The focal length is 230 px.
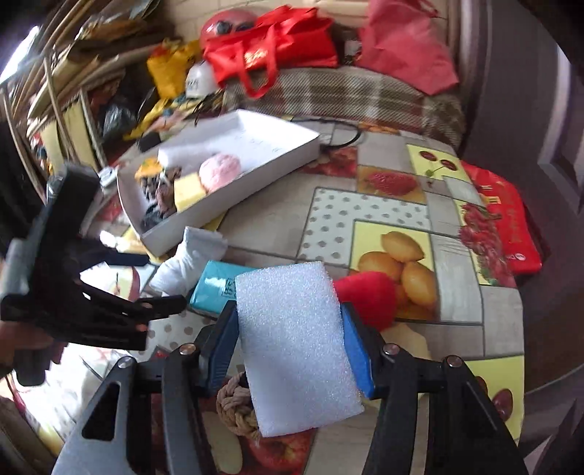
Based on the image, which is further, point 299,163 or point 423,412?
point 299,163

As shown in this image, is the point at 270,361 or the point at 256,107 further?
the point at 256,107

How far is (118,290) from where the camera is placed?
0.21 metres

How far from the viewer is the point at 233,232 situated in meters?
0.26

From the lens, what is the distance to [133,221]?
0.837 ft

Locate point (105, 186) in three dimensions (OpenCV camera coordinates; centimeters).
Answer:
(-41.3, -13.6, 36.6)

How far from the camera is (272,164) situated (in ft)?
0.95

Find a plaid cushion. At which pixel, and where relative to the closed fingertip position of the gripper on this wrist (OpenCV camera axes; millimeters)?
(365, 95), offset (202, -444, 353)

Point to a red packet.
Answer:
[507,227]

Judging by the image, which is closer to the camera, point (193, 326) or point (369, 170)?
point (193, 326)

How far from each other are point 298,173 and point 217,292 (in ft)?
0.73

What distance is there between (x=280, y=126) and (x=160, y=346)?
392 mm

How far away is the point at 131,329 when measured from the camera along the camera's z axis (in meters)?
0.12

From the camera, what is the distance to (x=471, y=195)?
0.28 m

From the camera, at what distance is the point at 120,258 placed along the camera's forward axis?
0.19 metres

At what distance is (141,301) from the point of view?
14.5cm

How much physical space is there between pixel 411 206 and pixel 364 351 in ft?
0.84

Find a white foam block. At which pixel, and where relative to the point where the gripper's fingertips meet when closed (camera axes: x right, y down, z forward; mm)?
(296, 344), offset (2, 14, -18)

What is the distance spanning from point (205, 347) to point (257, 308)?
42 millimetres

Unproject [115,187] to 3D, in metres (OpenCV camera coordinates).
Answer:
(-0.383, -0.132, 0.375)
